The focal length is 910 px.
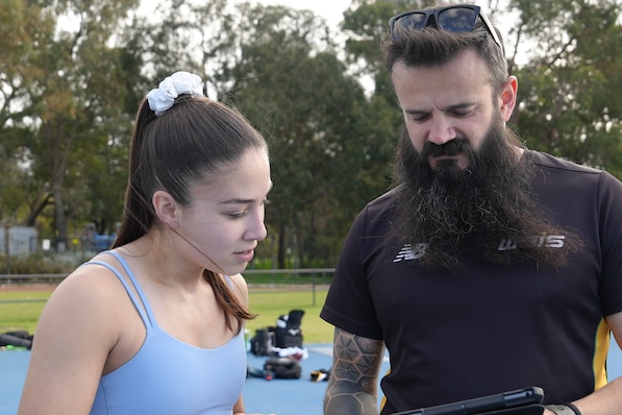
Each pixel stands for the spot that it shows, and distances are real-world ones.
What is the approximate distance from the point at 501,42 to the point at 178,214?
112 cm

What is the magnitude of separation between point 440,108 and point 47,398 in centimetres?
132

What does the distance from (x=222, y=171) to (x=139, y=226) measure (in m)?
0.34

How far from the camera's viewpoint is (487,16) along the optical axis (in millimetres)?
2801

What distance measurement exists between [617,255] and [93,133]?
44.2 m

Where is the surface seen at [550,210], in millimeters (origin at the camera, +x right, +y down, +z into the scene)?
(663, 7, 2533)

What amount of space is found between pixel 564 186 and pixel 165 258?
3.67 feet

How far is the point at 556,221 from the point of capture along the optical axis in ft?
8.16

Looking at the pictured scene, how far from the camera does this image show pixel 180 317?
234cm

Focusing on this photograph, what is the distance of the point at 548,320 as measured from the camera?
7.74 ft

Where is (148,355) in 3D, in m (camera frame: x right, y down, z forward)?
(-0.40, 0.36, 2.20)

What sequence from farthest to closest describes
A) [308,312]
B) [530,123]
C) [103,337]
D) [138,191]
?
[530,123], [308,312], [138,191], [103,337]

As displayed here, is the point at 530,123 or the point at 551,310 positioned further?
the point at 530,123

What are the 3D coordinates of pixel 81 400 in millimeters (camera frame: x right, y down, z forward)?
(-518, 437, 2033)

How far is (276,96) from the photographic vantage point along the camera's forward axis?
43306mm

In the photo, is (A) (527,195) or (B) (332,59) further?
(B) (332,59)

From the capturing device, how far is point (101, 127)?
43.7 metres

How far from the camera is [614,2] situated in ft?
135

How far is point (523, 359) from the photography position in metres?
2.34

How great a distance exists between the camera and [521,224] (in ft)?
8.08

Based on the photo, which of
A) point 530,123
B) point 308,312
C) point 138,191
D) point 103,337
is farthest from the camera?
point 530,123

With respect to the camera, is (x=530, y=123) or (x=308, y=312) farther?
(x=530, y=123)

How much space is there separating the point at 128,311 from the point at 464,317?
88cm
